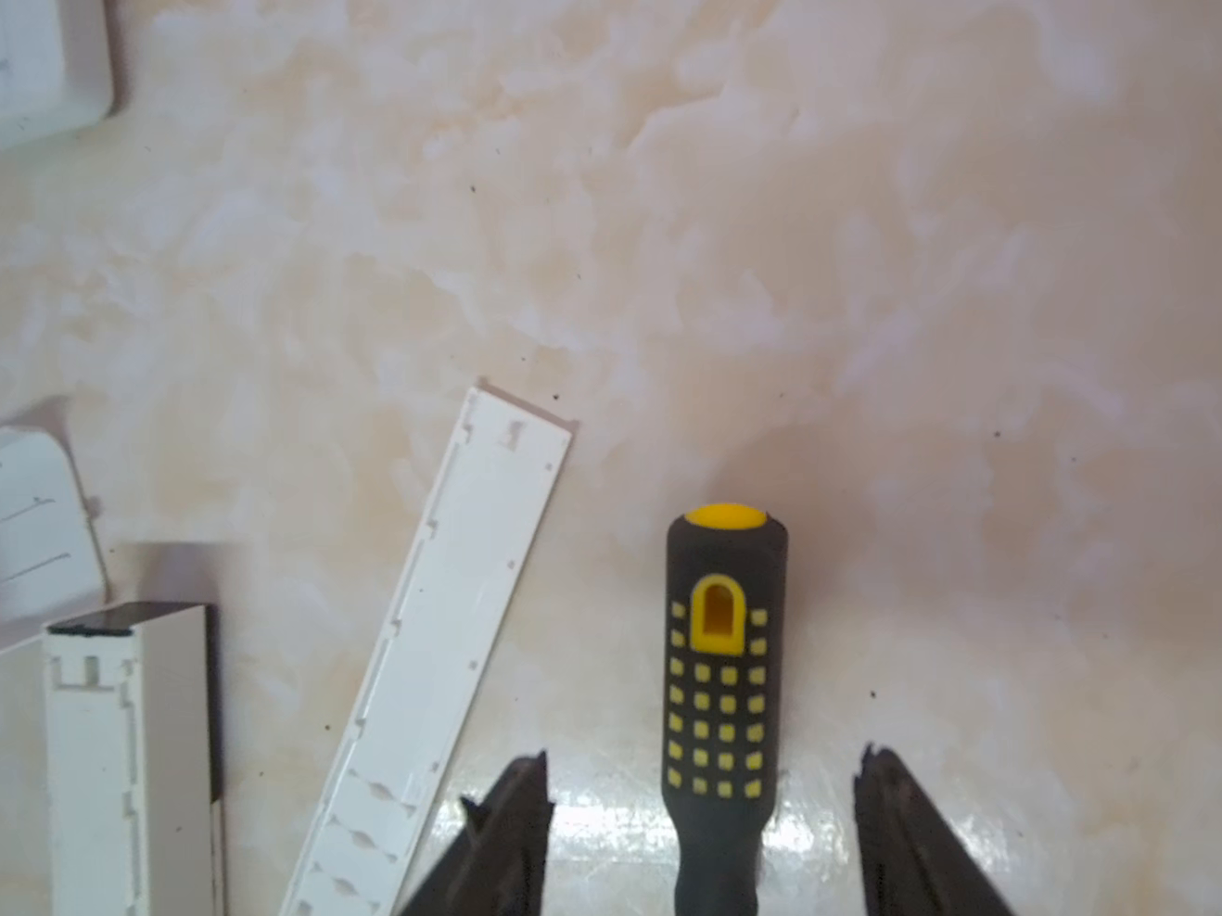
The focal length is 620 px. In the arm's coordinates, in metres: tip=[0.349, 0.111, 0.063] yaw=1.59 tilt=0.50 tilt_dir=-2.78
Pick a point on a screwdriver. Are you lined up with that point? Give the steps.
Screwdriver: pixel (719, 717)
Going straight down, the gripper lands at: (714, 708)
Gap right in the picture ≈ 0.001 m
Gap up in the picture ≈ -0.001 m
Picture right, in the arm's axes = (cos(yaw), sin(yaw)) = (cos(1.59), sin(1.59)) = (-0.019, 1.000)
Picture up, in the arm's axes = (-sin(yaw), cos(yaw)) = (-1.000, -0.019)
Move = gap right · picture right + gap up · picture up = 0.001 · (-0.019, 1.000) + (-0.001) · (-1.000, -0.019) = (0.001, 0.001) m
Goal = tip + move = (0.349, 0.111) + (0.001, 0.001) = (0.350, 0.112) m
Distance to move = √(0.001² + 0.001²) = 0.001 m
Lined up (within 0.02 m)? 0.001 < 0.02, so yes
